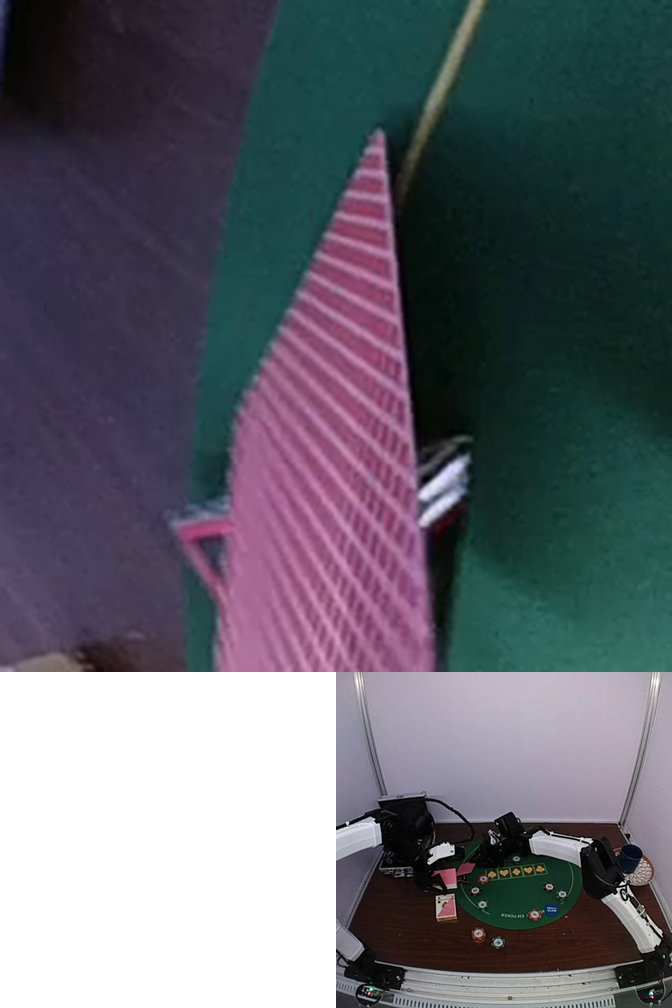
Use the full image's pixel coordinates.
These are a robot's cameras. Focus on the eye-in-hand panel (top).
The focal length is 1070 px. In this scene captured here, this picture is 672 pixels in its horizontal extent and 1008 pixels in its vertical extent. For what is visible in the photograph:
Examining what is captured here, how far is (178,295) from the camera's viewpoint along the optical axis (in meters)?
0.198

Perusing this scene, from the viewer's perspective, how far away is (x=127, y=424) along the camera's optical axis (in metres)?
0.222

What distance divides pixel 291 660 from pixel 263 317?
0.068 meters

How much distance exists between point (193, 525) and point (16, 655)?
15.0 cm

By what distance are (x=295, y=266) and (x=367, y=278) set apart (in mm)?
38

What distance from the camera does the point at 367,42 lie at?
145 mm

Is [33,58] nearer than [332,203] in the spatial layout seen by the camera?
No

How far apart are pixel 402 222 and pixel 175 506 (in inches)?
3.56

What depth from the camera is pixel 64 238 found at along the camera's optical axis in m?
0.232

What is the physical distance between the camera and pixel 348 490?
0.380 ft

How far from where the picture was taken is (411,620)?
0.091 meters

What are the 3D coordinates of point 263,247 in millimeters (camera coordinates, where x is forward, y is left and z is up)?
(171, 12, 14)

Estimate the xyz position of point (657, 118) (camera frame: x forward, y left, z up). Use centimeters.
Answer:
(11.2, -3.5, 2.3)

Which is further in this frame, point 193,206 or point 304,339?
point 193,206

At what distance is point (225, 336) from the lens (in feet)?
0.603

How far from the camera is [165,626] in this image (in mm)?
222

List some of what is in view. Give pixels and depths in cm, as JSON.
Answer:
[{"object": "card", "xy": [319, 664], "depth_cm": 11.1}]

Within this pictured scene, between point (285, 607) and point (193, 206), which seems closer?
point (285, 607)
